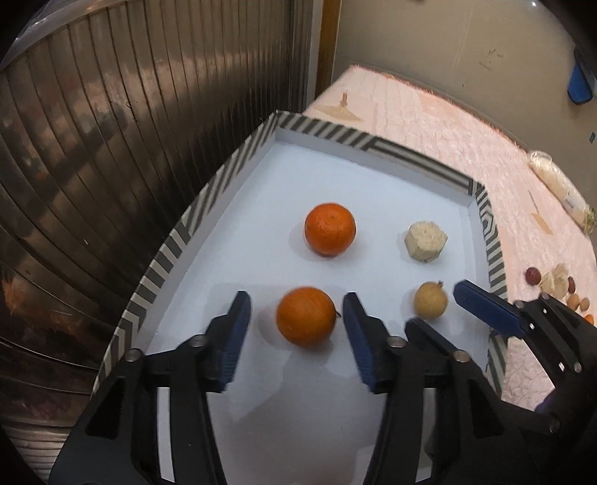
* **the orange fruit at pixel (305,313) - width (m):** 0.030
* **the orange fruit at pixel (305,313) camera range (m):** 0.106
